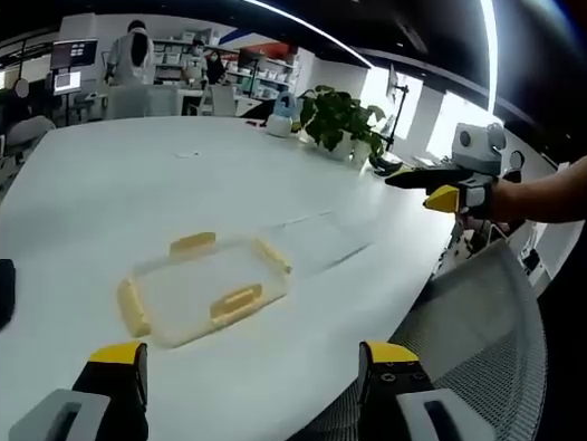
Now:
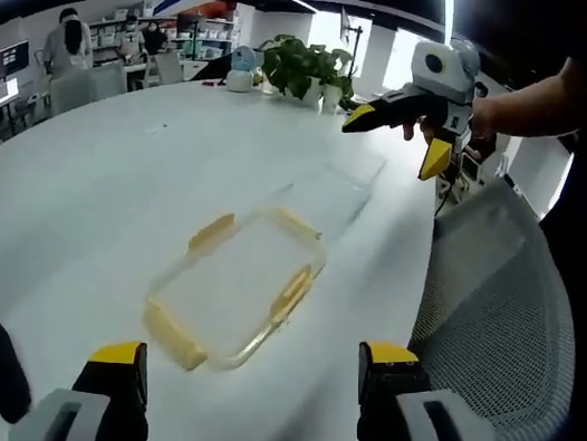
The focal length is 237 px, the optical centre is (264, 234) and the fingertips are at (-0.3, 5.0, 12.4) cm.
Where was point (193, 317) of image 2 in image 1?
[154, 301]
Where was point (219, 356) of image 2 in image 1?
[163, 336]
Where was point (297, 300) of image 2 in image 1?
[245, 314]
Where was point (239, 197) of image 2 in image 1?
[233, 224]
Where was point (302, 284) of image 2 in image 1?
[250, 300]
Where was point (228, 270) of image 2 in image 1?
[197, 276]
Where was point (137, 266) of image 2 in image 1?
[129, 254]
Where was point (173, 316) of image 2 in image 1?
[139, 295]
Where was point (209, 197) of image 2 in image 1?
[208, 218]
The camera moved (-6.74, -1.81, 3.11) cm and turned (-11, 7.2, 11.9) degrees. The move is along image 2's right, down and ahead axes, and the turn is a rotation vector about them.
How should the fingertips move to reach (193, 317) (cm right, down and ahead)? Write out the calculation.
Match in image 1: (154, 301)
Lens distortion: too large to triangulate
Estimated depth ≈ 18.5 cm
Right of the camera ≈ -6.0 cm
Down from the camera ≈ 7.0 cm
Offset = (right, down, depth) − fingertips = (-6.0, 7.0, 18.5) − (-0.3, 5.0, 12.4) = (-5.7, 2.0, 6.1) cm
Between the fingers? no
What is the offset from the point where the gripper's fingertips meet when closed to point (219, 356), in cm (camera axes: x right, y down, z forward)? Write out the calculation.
Match in image 1: (163, 336)
Lens distortion: too large to triangulate
Estimated depth ≈ 16.5 cm
Right of the camera ≈ -3.5 cm
Down from the camera ≈ 9.5 cm
Offset = (right, down, depth) − fingertips = (-3.5, 9.5, 16.5) − (-0.3, 5.0, 12.4) = (-3.2, 4.5, 4.1) cm
Between the fingers? no
